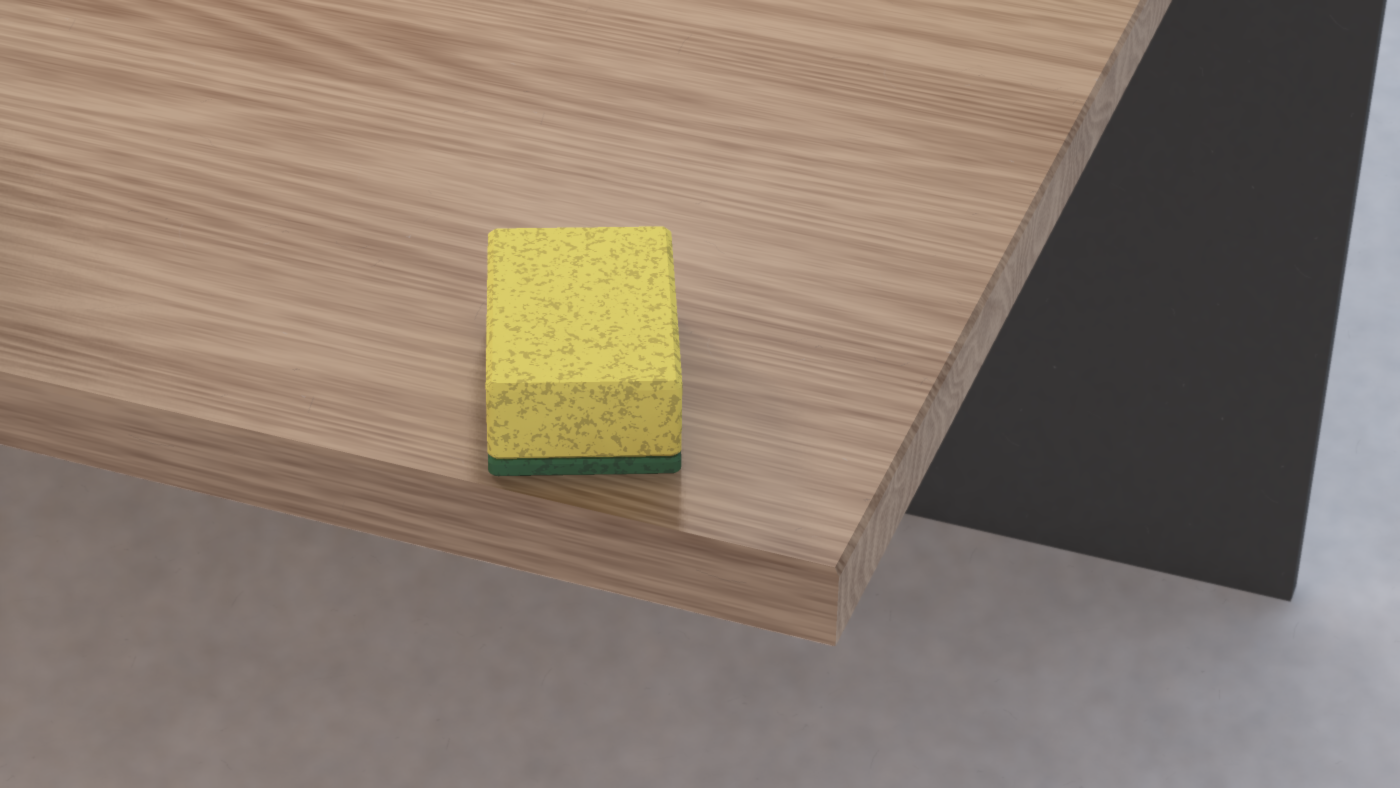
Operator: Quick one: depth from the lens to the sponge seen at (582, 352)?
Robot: 98.1 centimetres.
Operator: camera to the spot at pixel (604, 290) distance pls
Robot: 100.9 centimetres.
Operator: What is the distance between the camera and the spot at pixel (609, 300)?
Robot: 100.5 centimetres.
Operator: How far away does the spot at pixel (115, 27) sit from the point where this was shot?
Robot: 121.4 centimetres.
